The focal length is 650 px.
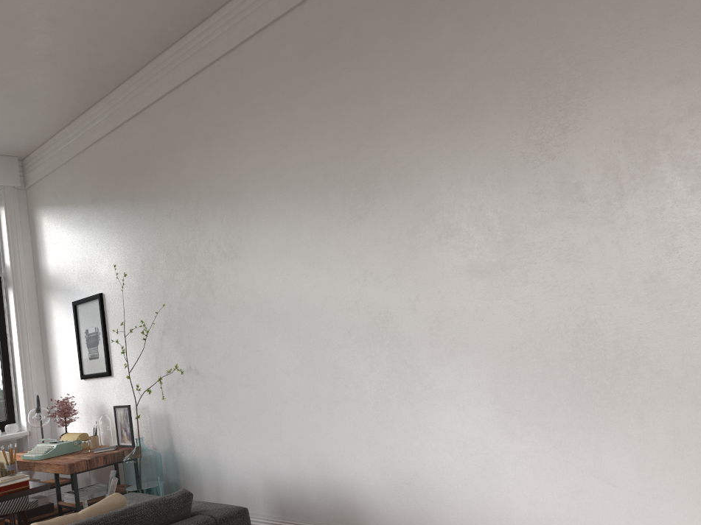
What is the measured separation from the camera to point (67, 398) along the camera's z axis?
21.2 feet

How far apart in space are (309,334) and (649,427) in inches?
86.2

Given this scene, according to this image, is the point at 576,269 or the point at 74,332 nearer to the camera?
the point at 576,269

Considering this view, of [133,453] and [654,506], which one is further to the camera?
[133,453]

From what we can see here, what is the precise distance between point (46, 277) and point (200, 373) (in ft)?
10.1

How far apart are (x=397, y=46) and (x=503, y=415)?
215cm

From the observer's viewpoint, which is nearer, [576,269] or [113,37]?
[576,269]

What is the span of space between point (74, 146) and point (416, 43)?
4.32m

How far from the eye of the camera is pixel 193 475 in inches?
211

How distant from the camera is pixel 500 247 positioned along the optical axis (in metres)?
3.37

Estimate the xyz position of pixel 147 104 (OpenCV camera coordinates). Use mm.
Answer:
(-1748, -1359, 5665)

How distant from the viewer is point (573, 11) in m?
3.09

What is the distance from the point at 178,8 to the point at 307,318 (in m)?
2.49

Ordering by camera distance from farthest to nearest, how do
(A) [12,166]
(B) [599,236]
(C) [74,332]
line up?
(A) [12,166]
(C) [74,332]
(B) [599,236]

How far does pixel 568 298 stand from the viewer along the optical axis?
3120mm

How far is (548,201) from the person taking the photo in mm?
3186

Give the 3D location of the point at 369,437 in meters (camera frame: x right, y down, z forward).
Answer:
(0.12, 1.08, 4.00)

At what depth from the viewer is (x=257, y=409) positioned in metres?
4.75

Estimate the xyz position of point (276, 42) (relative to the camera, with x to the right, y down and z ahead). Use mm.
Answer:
(-512, -1512, 4532)

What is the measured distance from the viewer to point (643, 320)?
9.47ft

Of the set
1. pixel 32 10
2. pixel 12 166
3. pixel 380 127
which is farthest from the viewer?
pixel 12 166

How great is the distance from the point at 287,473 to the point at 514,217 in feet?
8.08

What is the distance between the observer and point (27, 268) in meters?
7.45
